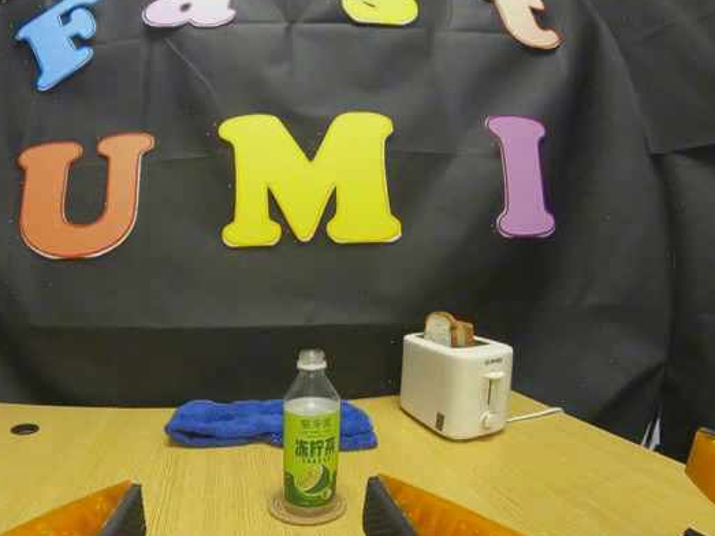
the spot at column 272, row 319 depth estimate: 763 millimetres
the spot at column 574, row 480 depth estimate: 445 millimetres
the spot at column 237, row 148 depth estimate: 795 millimetres
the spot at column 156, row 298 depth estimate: 731 millimetres
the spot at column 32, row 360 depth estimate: 670 millimetres
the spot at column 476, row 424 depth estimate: 591 millimetres
